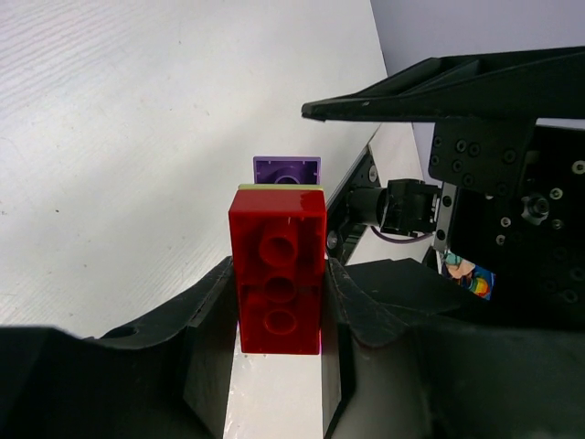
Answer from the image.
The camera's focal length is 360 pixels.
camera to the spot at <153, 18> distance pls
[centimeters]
About 30.4cm from the camera.
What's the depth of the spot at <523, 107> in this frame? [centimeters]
11.8cm.
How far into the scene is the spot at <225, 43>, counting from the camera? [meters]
It's roughly 0.366m from the lens.
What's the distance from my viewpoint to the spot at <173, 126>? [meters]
Looks like 0.331m.
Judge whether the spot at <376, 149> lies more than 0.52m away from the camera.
Yes
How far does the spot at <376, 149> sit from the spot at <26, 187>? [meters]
Close to 0.544m.
